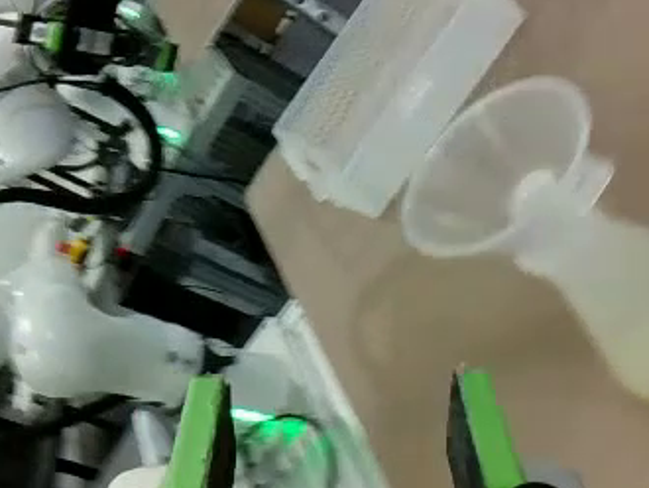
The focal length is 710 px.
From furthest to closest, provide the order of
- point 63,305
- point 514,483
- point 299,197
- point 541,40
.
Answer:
point 299,197 > point 63,305 > point 541,40 > point 514,483

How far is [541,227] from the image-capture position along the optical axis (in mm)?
300

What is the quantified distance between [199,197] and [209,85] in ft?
1.35

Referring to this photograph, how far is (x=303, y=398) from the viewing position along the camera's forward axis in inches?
38.27

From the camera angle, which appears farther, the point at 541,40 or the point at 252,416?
the point at 252,416

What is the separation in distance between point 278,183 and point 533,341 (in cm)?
54.0

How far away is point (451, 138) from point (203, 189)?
5.760 ft

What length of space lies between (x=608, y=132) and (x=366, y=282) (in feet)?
0.97

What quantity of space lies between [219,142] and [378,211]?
4.354 feet

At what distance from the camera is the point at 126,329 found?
861mm

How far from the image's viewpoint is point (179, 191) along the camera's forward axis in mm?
2030

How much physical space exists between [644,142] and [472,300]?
196 millimetres

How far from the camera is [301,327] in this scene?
1.06m

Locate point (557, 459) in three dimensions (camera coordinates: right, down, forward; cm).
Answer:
(16.4, 15.2, 46.8)

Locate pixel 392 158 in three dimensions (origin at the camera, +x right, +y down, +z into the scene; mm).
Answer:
(70, -88, 728)

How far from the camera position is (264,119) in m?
2.13

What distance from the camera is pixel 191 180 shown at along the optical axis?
6.640ft

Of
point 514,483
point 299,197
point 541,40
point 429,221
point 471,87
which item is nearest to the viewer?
point 514,483

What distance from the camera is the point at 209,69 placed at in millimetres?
2022

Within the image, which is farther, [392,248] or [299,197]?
[299,197]

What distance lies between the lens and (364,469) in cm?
82.1

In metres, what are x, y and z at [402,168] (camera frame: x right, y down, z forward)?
(0.081, -0.079, 0.738)

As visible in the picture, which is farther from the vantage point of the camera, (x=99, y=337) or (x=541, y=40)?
(x=99, y=337)
